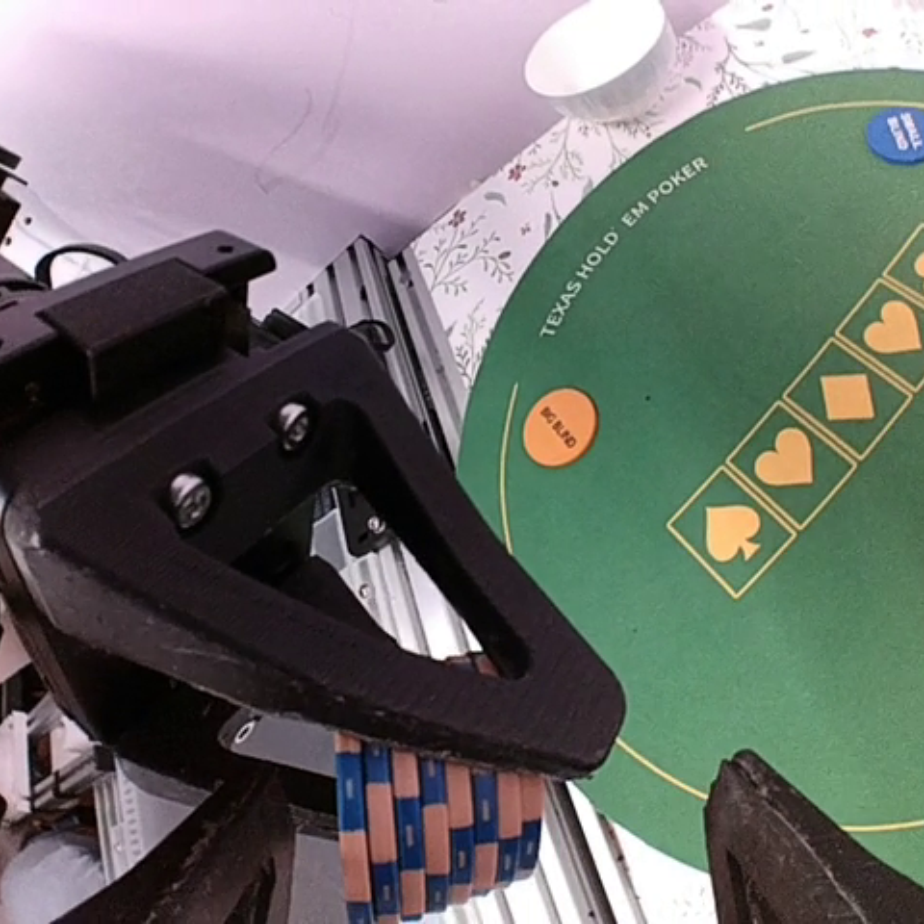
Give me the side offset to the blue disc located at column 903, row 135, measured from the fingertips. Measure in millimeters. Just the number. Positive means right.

+248

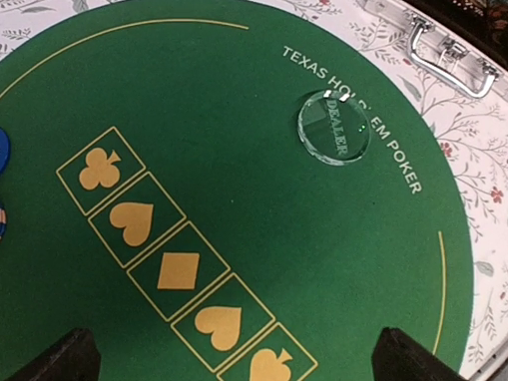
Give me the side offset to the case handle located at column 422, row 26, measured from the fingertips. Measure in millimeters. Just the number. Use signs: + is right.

+181

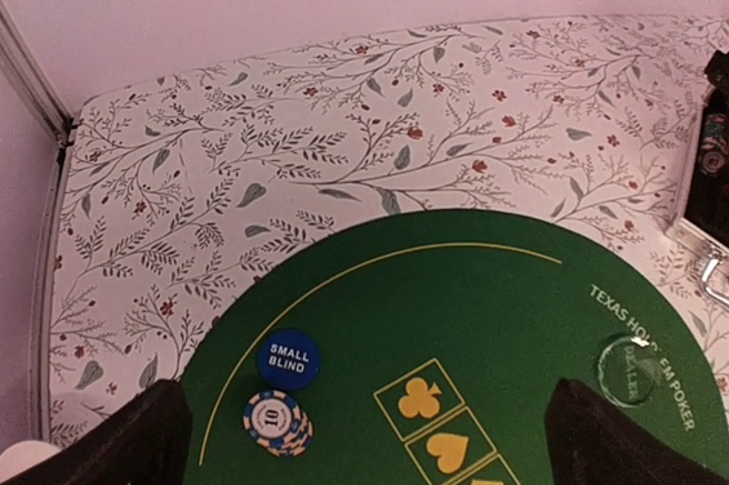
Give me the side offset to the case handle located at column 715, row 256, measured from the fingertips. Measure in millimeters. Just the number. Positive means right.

+340

